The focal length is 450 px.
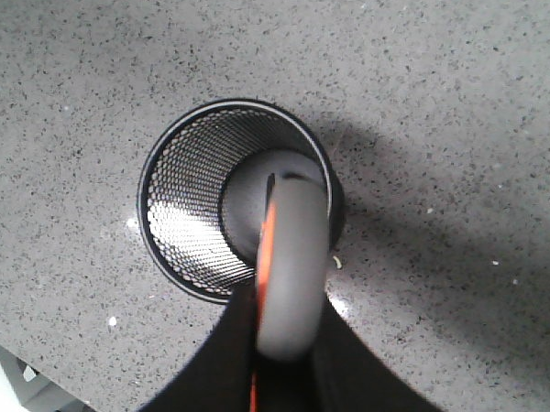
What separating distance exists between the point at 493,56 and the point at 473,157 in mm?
61

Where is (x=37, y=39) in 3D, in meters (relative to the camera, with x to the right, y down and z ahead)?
(-0.177, -0.124, 0.335)

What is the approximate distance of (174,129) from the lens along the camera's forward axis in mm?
197

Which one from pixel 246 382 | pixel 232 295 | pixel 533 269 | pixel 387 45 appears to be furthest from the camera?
pixel 387 45

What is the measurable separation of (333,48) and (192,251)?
0.16 meters

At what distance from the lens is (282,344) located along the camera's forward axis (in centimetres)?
7.7

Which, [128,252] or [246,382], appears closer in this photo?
[246,382]

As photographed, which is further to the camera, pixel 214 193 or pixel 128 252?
pixel 128 252

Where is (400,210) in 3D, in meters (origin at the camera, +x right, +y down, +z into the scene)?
(0.075, 0.002, 0.270)

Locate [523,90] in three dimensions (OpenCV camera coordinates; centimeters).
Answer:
(14.3, -6.7, 25.9)

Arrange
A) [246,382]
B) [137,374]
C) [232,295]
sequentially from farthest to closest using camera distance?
[137,374]
[232,295]
[246,382]

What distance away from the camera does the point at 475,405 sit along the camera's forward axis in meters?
0.25

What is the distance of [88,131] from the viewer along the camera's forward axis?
0.32 meters

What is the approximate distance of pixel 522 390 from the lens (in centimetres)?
24.9

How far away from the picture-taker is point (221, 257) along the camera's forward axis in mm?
256

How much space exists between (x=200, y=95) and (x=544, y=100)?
21.0cm

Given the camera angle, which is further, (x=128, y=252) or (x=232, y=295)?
(x=128, y=252)

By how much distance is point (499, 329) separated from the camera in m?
0.25

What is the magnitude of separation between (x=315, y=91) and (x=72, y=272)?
0.680 feet

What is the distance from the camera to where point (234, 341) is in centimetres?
8.6

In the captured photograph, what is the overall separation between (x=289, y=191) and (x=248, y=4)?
0.25 m

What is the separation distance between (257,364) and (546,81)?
25.4cm

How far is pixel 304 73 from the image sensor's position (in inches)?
11.35
